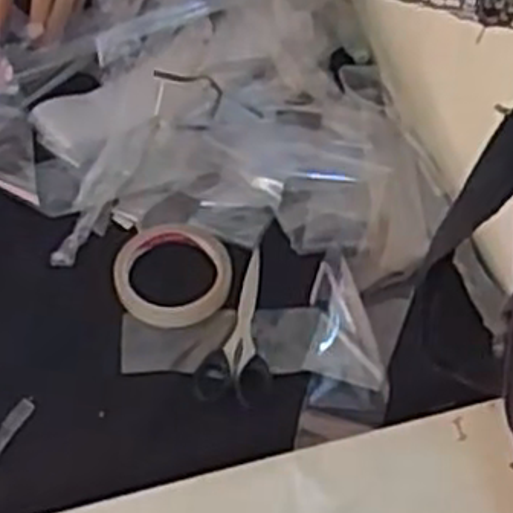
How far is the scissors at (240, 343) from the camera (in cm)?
80.2
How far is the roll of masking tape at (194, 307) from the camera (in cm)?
82.6
